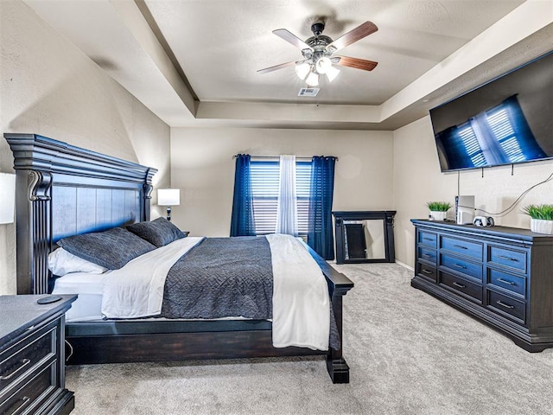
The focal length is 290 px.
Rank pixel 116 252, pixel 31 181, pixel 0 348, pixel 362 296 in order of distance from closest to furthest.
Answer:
pixel 0 348 < pixel 31 181 < pixel 116 252 < pixel 362 296

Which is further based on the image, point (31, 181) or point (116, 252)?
point (116, 252)

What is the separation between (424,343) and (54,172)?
3201 millimetres

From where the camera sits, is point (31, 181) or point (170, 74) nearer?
point (31, 181)

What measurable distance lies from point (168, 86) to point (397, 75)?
277 cm

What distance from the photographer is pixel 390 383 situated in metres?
1.91

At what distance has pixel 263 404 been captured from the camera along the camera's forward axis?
1.73 metres

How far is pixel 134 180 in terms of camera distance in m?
3.43

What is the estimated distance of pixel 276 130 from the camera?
17.0 ft

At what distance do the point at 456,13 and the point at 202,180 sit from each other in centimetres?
412

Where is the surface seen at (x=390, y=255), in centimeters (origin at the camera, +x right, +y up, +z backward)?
(209, -88, -525)

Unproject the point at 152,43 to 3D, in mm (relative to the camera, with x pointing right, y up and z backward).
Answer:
(-1129, 1491, -2605)

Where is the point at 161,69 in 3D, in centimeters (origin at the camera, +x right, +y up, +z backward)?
(-115, 137, -285)

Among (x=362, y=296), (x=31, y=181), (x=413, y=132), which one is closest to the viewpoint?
(x=31, y=181)

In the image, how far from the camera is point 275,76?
3598 mm

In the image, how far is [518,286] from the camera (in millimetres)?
2482

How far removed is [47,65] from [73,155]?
66cm

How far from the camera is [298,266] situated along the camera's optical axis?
7.11ft

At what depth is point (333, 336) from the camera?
75.6 inches

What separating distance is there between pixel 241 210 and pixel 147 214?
169cm

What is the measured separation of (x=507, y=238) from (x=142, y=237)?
11.5 ft

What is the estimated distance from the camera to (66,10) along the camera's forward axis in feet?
6.34

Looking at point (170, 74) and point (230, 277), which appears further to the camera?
point (170, 74)
